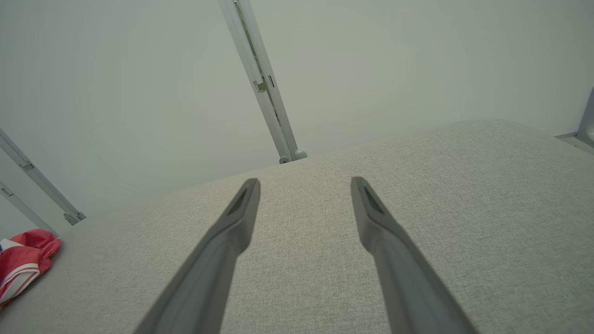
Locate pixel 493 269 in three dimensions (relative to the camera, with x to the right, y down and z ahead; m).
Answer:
(0.175, 0.092, 0.199)

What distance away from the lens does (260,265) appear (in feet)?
0.895

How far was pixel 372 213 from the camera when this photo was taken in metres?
0.088

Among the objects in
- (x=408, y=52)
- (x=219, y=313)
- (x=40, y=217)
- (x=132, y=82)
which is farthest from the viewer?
(x=40, y=217)

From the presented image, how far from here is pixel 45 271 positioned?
398 mm

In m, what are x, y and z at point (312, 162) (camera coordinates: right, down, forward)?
(0.031, -0.007, 0.457)

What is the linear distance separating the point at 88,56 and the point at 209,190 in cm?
60.5

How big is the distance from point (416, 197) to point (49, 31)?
103.3cm

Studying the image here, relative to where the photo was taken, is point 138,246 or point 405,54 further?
point 405,54

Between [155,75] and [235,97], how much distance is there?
24.5 cm

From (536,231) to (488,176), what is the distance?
91 mm

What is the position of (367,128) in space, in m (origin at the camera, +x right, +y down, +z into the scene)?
(0.230, -0.122, 0.746)

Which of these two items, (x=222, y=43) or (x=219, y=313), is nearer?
(x=219, y=313)

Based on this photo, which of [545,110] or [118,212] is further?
[545,110]

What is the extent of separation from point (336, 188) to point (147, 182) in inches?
33.00

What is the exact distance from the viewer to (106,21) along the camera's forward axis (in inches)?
24.01

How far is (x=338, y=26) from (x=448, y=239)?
582 millimetres

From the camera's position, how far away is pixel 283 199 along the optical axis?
367 mm

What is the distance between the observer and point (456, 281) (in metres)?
0.200

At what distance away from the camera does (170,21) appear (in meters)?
0.607

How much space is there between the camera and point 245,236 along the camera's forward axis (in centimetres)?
8.5

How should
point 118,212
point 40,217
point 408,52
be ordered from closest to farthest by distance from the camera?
point 118,212 → point 408,52 → point 40,217

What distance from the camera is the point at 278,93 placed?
27.61 inches
